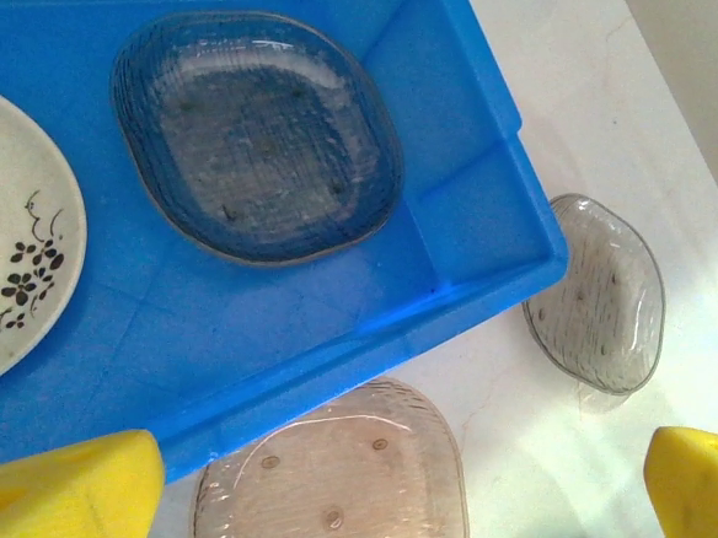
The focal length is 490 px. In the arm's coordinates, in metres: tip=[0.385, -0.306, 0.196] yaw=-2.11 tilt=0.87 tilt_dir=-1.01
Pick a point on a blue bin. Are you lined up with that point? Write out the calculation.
Blue bin: at (189, 345)
Where the gripper would land if it went straight down: (238, 437)
Gap right in the image ≈ -0.027 m
Gap up in the image ≈ 0.043 m
Image right, in the arm's axes = (cos(yaw), sin(yaw)) = (cos(-2.11), sin(-2.11)) = (-0.513, -0.858)
Image up, in the arm's axes = (-sin(yaw), cos(yaw)) = (0.858, -0.513)
Move = gap right × image right + gap up × image up = -0.027 × (-0.513, -0.858) + 0.043 × (0.858, -0.513) = (0.051, 0.001) m
Goal = tip + move = (0.385, -0.306) + (0.051, 0.001) = (0.436, -0.305) m
Length of the move = √(0.051² + 0.001²) = 0.051 m
Lined up (within 0.02 m)? 0.051 ≥ 0.02, so no
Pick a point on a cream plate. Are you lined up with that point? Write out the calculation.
Cream plate: at (42, 216)
Where the gripper would land if it went straight down: (238, 437)
Gap right in the image ≈ -0.095 m
Gap up in the image ≈ 0.094 m
Image right, in the arm's axes = (cos(yaw), sin(yaw)) = (cos(-2.11), sin(-2.11)) = (-0.513, -0.858)
Image up, in the arm's axes = (-sin(yaw), cos(yaw)) = (0.858, -0.513)
Move = gap right × image right + gap up × image up = -0.095 × (-0.513, -0.858) + 0.094 × (0.858, -0.513) = (0.129, 0.033) m
Goal = tip + move = (0.385, -0.306) + (0.129, 0.033) = (0.514, -0.273) m
Length of the move = √(0.129² + 0.033²) = 0.133 m
Lined up (within 0.02 m)? 0.133 ≥ 0.02, so no
